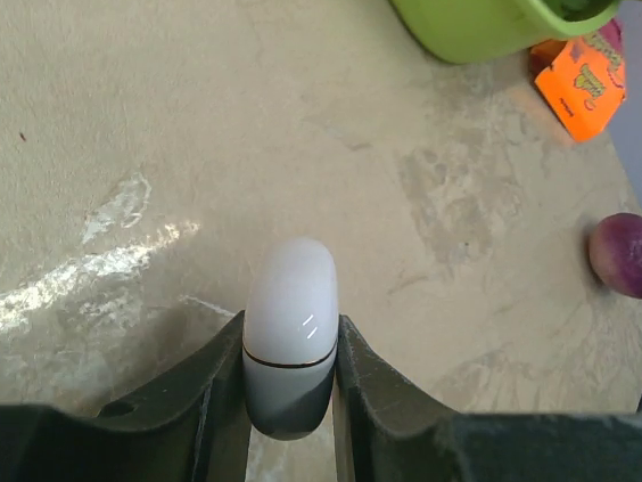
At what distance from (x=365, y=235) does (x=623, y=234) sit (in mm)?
267

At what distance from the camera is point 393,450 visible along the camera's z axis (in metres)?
0.044

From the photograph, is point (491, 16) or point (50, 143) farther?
point (491, 16)

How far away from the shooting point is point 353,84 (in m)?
0.254

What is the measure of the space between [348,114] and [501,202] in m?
0.148

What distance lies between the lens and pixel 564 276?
36.1cm

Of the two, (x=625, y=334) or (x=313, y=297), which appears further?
(x=625, y=334)

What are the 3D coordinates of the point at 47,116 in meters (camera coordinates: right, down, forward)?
(-0.094, -0.043, 0.151)

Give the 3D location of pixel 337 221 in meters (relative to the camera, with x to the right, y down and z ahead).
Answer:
(0.008, -0.010, 0.222)

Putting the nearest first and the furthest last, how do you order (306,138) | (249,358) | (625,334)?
1. (249,358)
2. (306,138)
3. (625,334)

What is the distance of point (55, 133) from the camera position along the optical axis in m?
0.151

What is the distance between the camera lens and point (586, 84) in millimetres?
410

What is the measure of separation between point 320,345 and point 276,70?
16.2cm

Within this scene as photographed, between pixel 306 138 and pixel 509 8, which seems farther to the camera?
pixel 509 8

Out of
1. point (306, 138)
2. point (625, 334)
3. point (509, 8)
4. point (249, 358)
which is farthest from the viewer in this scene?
point (625, 334)

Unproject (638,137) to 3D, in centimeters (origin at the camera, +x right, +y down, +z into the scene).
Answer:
(38.4, -12.6, 53.7)

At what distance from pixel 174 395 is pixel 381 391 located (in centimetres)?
3.7

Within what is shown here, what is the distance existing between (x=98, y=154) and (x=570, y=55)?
406 millimetres

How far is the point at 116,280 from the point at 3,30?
0.093 meters

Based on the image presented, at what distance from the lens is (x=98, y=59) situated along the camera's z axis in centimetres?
16.7

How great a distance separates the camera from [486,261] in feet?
0.969

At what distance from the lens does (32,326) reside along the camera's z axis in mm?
134

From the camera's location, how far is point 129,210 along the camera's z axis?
6.32 inches
